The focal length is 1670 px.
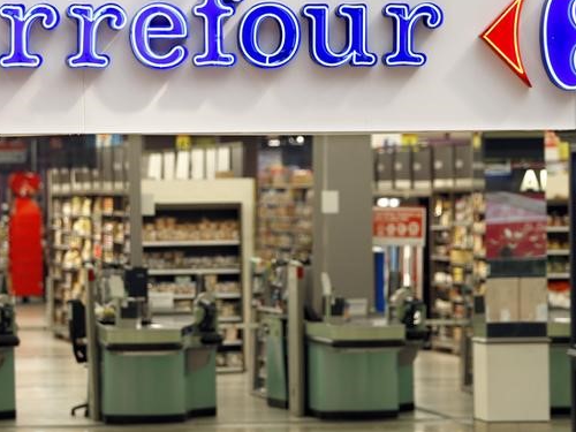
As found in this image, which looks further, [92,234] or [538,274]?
[92,234]

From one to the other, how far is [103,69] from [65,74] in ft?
0.62

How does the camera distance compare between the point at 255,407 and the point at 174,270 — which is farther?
the point at 174,270

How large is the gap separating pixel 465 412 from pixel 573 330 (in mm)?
3247

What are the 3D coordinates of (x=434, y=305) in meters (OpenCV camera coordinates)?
(1.88, 1.15, 21.42)

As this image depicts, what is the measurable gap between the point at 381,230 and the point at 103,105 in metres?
9.54

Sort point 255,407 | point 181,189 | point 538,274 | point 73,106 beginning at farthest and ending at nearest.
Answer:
point 181,189 > point 255,407 > point 538,274 > point 73,106

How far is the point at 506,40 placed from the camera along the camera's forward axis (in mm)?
8505

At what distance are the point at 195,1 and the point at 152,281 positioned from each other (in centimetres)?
1080

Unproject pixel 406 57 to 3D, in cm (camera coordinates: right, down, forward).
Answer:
(59, -80, 844)

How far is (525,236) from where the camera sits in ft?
43.6

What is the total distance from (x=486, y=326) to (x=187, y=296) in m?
6.24

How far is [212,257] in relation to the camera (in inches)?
752

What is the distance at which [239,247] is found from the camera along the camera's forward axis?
19099 millimetres

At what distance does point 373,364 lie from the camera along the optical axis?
576 inches

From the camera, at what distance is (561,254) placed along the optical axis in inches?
736

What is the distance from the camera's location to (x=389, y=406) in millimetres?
14756

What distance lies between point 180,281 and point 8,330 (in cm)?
451

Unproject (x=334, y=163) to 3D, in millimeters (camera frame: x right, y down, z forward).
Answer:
(470, -534, 16849)

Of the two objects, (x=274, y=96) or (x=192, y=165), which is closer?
(x=274, y=96)

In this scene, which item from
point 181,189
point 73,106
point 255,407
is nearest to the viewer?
point 73,106

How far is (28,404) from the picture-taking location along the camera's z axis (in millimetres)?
15861

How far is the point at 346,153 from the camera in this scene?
55.1 feet
